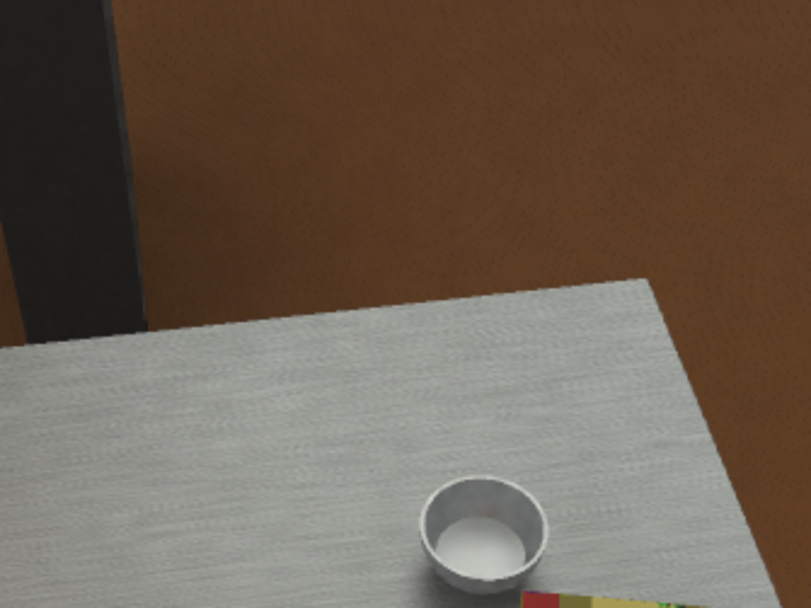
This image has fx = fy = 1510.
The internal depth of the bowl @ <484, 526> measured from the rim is 3.2 cm.
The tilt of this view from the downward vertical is 44°.
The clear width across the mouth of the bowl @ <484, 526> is 8.2 cm.
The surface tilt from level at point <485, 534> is 0°.
